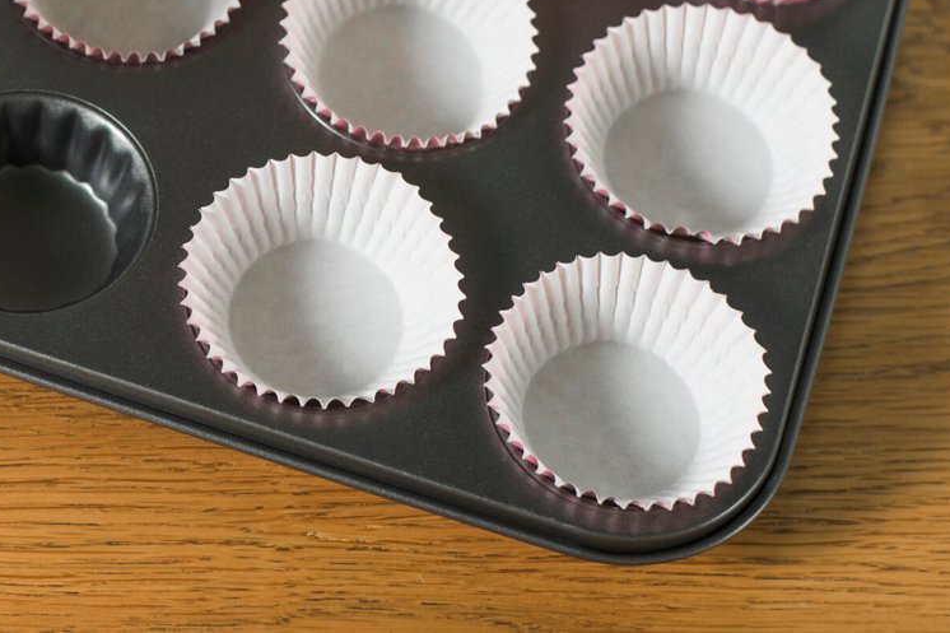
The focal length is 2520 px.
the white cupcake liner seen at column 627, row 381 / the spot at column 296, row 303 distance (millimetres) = 85
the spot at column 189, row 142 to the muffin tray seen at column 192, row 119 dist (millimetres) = 7
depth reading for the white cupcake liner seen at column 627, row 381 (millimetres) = 632
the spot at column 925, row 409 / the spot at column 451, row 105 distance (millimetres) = 144
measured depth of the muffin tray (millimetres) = 650
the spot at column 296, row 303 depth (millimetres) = 645
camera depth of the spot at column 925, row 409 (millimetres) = 626
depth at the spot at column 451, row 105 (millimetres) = 679
